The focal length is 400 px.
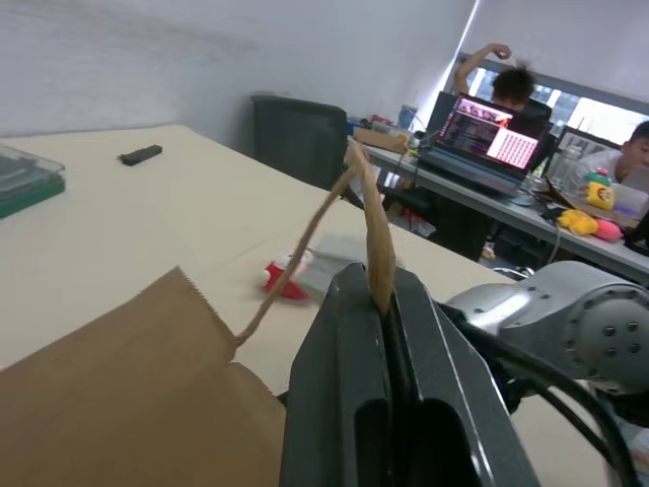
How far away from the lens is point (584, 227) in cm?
116.6

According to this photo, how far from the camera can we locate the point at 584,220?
3.830ft

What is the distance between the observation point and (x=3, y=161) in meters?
0.490

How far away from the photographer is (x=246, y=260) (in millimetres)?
501

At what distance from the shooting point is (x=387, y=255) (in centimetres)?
7.4

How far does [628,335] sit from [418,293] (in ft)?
0.700

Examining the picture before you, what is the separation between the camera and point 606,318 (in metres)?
0.221

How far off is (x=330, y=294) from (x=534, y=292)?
0.718 feet

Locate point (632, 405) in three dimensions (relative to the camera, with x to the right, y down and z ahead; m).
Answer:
(0.181, 0.095, 0.234)

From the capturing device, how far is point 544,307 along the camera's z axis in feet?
0.760

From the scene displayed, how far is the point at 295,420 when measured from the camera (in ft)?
0.198

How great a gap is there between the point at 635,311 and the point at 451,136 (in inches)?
51.87

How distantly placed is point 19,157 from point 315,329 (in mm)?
602

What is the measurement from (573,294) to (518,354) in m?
0.060

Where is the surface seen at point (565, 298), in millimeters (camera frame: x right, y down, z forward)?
(139, 31, 231)

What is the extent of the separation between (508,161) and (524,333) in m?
1.296

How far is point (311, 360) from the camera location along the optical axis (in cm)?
6.7

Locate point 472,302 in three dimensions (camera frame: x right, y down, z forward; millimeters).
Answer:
(92, 36, 250)
